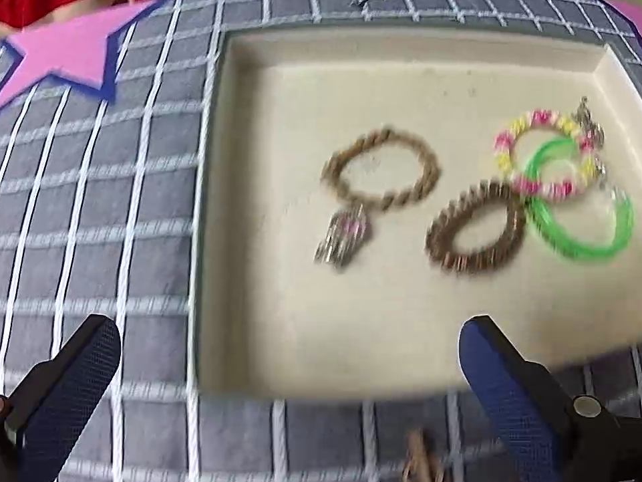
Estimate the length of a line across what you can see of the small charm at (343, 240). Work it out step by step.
Real size: about 3.4 cm
Opposite edges: (332, 264), (361, 204)
Apparent size = sqrt((361 - 332)^2 + (264 - 204)^2) = 67 px
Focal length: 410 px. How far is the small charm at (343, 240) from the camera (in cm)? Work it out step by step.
Depth = focal length * real size / apparent size = 410 * 3.4 / 67 = 20.8 cm
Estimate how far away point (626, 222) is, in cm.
17.9
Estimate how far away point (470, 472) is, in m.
0.142
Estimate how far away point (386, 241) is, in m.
0.197
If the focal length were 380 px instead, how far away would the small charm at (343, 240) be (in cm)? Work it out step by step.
Depth = focal length * real size / apparent size = 380 * 3.4 / 67 = 19.3 cm
